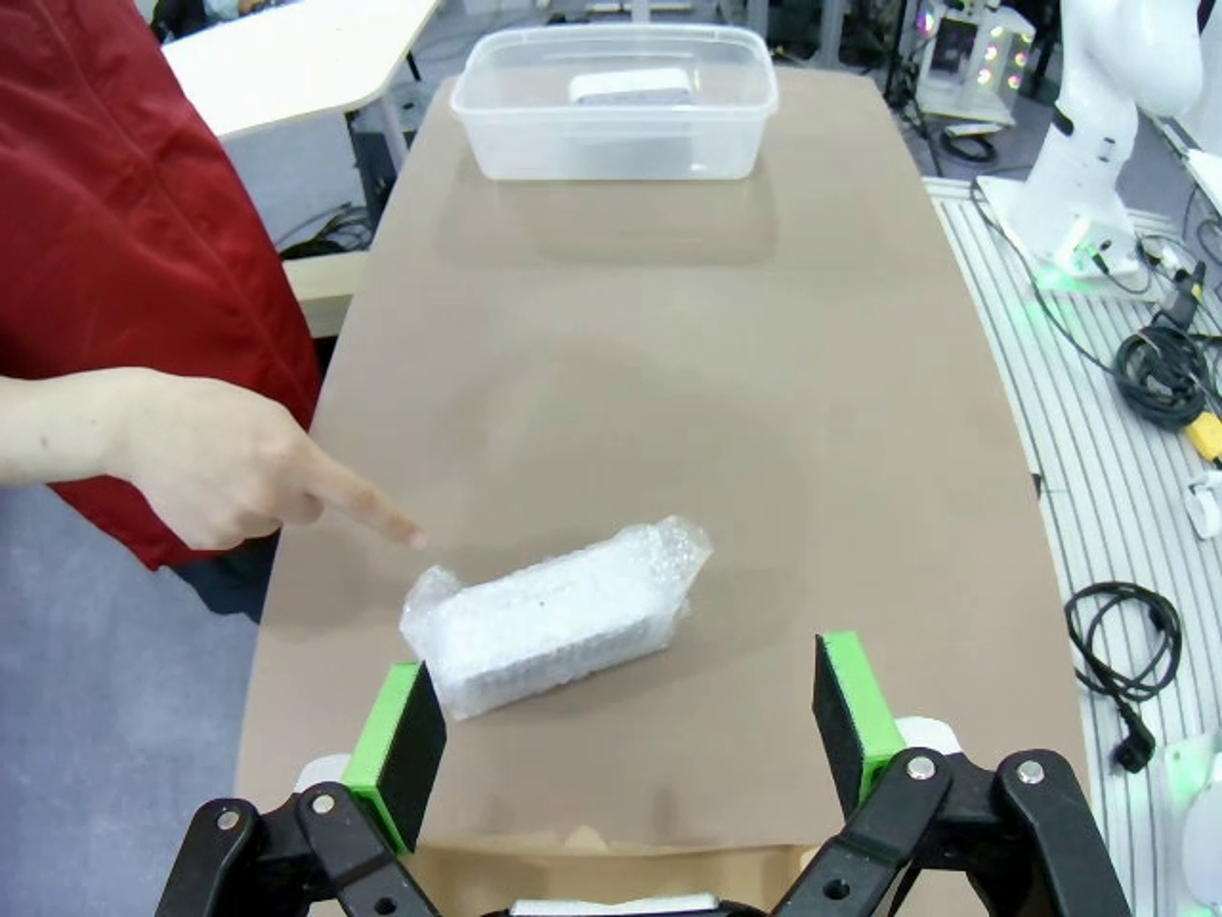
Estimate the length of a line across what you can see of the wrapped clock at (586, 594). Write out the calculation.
Real size ≈ 17.7 cm
Opposite edges: (416, 655), (710, 551)
Apparent size = √((710 - 416)² + (655 - 551)²) = 312 px
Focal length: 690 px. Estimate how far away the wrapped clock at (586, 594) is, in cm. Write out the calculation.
Depth = focal length × real size / apparent size = 690 × 17.7 / 312 = 39.1 cm
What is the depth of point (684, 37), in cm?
69.2
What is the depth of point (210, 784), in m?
1.227
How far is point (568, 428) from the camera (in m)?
0.539
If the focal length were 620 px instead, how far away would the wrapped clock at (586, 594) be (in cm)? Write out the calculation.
Depth = focal length × real size / apparent size = 620 × 17.7 / 312 = 35.2 cm
